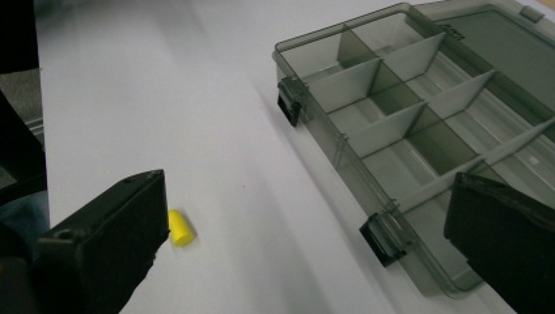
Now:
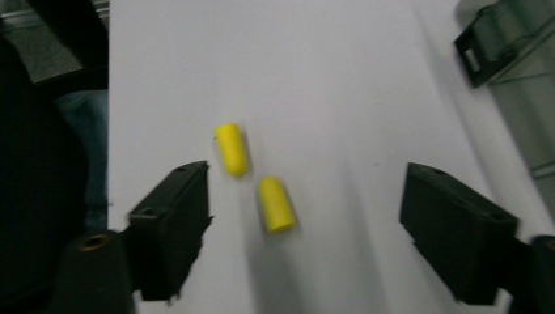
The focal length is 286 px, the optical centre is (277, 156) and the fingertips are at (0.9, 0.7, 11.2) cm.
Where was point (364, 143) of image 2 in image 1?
[234, 174]
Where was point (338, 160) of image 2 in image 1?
[218, 189]
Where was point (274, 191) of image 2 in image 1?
[175, 217]
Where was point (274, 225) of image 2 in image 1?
[176, 238]
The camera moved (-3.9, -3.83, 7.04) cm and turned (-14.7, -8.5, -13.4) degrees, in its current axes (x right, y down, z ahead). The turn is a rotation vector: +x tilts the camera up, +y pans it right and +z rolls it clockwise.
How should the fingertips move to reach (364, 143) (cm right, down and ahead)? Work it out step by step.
Same point in image 1: (234, 174)
Lens distortion: small
With the camera's turn undone = (234, 174) rotated by (14.7, 8.5, 13.4) degrees = (282, 95)
Shift in x = 282 - 364 = -82 px
Pixels from centre = 282 - 277 = 5 px
Depth = (focal length × move right - pixels from centre × move ahead) / shift = (286 × (-3.9) - 5 × 7.04) / (-82) = (-1115.4 - 35.2) / (-82) = -1150.6 / (-82) = 14.0 cm
Right of the camera = (x - centre x) × depth / focal length = (364 - 277) × 14.0 / 286 = 4.3 cm
Down from the camera = (y - centre y) × depth / focal length = (143 - 156) × 14.0 / 286 = -0.6 cm
Offset = (right, down, depth) - fingertips = (4.3, -0.6, 14.0) - (0.9, 0.7, 11.2) = (3.4, -1.3, 2.8) cm
Between the fingers? no
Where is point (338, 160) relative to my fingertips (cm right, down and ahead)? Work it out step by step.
Same point in image 1: (218, 189)
Lens distortion: small
With the camera's turn undone = (218, 189) rotated by (14.7, 8.5, 13.4) degrees = (263, 106)
Shift in x = 263 - 338 = -75 px
Pixels from centre = 263 - 277 = -14 px
Depth = (focal length × move right - pixels from centre × move ahead) / shift = (286 × (-3.9) - (-14) × 7.04) / (-75) = (-1115.4 - (-98.56)) / (-75) = -1016.84 / (-75) = 13.6 cm
Right of the camera = (x - centre x) × depth / focal length = (338 - 277) × 13.6 / 286 = 2.9 cm
Down from the camera = (y - centre y) × depth / focal length = (160 - 156) × 13.6 / 286 = 0.2 cm
Offset = (right, down, depth) - fingertips = (2.9, 0.2, 13.6) - (0.9, 0.7, 11.2) = (2.0, -0.5, 2.4) cm
Between the fingers? no
